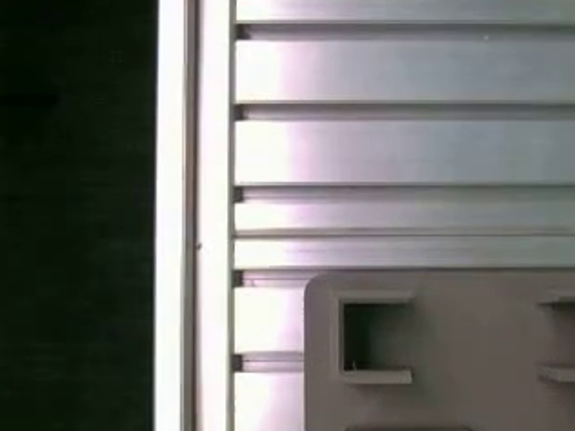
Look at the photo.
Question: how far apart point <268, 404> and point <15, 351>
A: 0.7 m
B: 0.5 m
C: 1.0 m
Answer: C: 1.0 m

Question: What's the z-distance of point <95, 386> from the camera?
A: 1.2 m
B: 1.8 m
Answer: A: 1.2 m

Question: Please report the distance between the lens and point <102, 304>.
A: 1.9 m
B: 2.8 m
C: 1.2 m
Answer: C: 1.2 m

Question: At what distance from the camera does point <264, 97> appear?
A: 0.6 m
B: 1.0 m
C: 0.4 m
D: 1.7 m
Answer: C: 0.4 m

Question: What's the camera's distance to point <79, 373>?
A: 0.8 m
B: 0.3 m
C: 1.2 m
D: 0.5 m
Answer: C: 1.2 m

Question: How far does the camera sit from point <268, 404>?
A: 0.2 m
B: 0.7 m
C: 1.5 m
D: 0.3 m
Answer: D: 0.3 m

